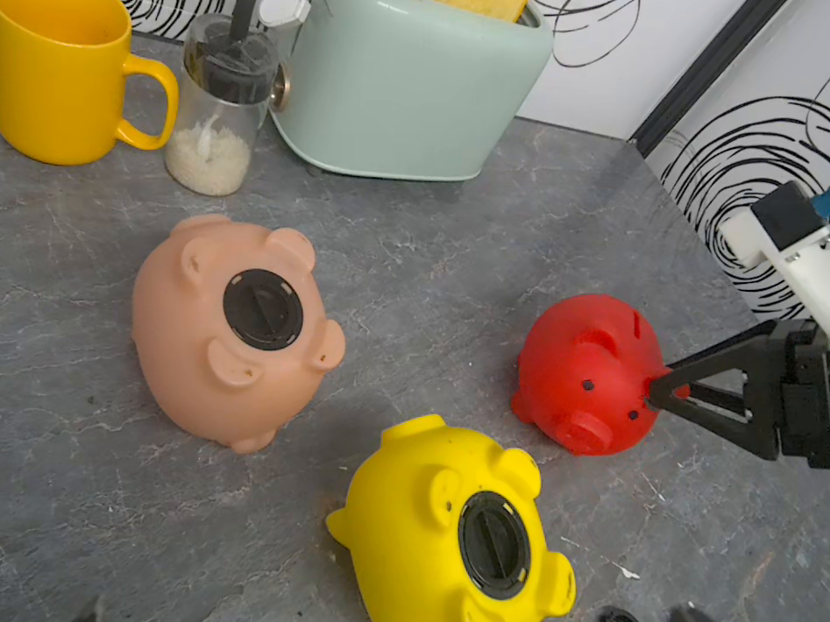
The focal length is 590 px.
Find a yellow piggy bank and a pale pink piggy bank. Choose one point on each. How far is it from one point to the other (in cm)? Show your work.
Yellow piggy bank: pixel (464, 582), depth ≈ 26.6 cm
Pale pink piggy bank: pixel (237, 336), depth ≈ 29.1 cm
Difference across the image ≈ 15.0 cm
Depth difference = 29.1 - 26.6 = 2.5 cm
Straight-line distance = √(difference across the image² + depth difference²) = √(15.0² + 2.5²) = 15.2 cm
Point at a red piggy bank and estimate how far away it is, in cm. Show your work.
Location: (593, 366)
Edge pixels: (559, 442), (627, 305)
Size in the image = √((627 - 559)² + (442 - 305)²) = 153 px
Actual size ≈ 10.7 cm
Distance from the camera = focal length × actual size / size in the image = 590 × 10.7 / 153 = 41.3 cm
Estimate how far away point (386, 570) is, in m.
0.280
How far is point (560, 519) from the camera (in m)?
0.431
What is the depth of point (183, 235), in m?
0.311
